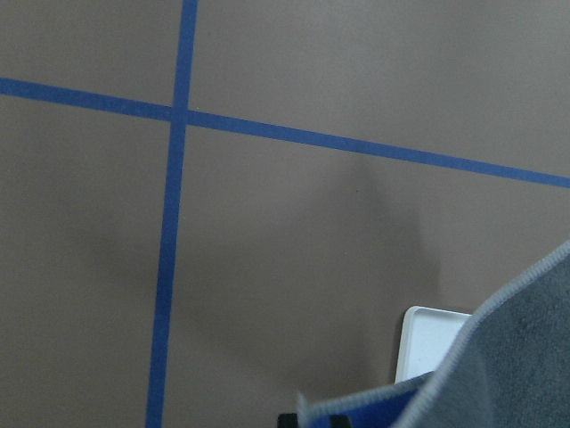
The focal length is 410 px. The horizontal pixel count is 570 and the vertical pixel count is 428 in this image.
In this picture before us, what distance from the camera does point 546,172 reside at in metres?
0.390

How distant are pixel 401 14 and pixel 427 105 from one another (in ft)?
0.255

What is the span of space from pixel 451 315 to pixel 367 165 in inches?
5.62

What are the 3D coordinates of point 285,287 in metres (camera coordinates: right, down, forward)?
(0.000, 0.051, 0.297)

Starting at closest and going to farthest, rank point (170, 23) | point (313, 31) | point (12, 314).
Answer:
1. point (12, 314)
2. point (170, 23)
3. point (313, 31)

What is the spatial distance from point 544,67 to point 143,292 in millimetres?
411

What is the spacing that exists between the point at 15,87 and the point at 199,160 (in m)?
0.115

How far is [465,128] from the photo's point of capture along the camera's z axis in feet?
1.179

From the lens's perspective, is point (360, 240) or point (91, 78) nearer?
point (91, 78)

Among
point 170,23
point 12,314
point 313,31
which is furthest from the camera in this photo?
point 313,31

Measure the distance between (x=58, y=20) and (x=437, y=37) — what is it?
0.951 ft

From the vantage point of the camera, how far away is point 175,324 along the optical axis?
271 mm

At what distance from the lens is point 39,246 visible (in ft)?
0.809

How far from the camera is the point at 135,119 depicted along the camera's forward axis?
0.268m

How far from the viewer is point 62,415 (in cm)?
24.6

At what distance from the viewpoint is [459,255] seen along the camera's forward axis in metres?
0.350

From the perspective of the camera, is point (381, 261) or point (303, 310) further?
point (381, 261)

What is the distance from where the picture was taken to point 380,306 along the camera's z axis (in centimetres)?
32.3

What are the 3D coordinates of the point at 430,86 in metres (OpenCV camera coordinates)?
(0.122, -0.110, 0.349)

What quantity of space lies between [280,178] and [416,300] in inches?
5.86

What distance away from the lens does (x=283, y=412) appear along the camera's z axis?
29.2 cm

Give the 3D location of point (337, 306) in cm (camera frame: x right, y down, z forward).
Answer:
(3.9, 6.7, 31.1)

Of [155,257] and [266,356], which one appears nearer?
[155,257]
